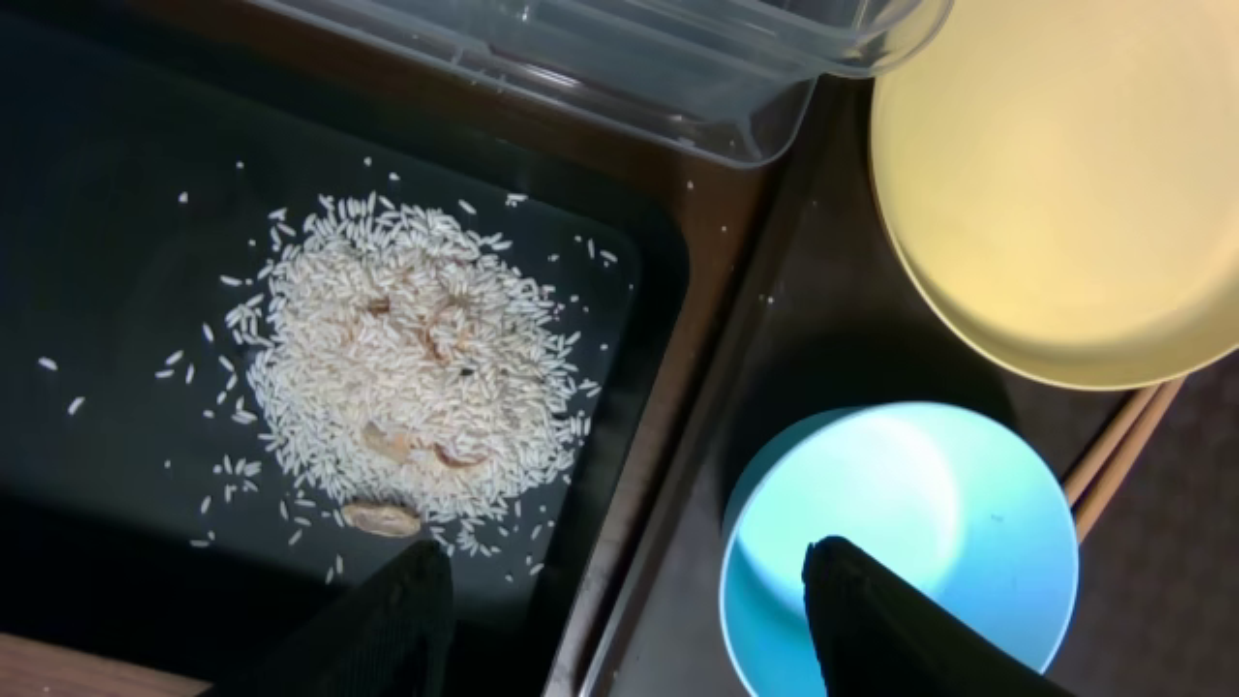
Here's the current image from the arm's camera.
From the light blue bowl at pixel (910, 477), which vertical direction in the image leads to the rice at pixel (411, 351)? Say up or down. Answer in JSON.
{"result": "up"}
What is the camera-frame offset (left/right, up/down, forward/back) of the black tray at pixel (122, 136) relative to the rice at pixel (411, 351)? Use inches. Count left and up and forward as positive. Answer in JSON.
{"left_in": 3.7, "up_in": 2.8, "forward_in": -0.3}
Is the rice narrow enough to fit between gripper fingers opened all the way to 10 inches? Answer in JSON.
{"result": true}
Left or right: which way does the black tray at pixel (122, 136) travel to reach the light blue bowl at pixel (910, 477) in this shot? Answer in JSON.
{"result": "right"}
